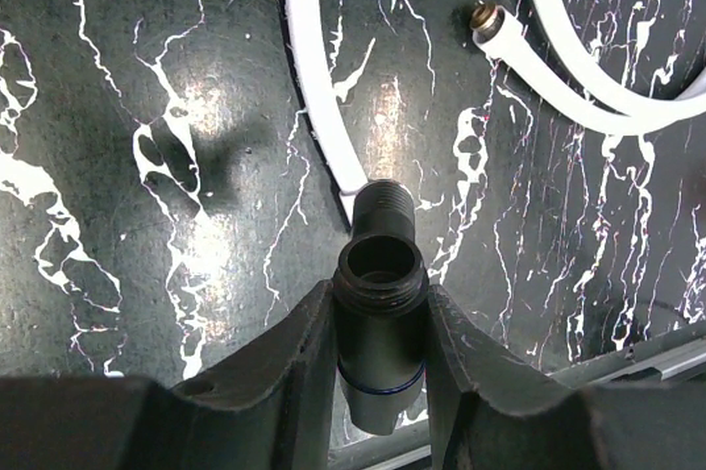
the black fitting at (391, 383) depth: 135 millimeters
approx. length of the black fitting at (391, 383): 77 millimeters
the black fitting at (391, 383) measured width: 22 millimeters
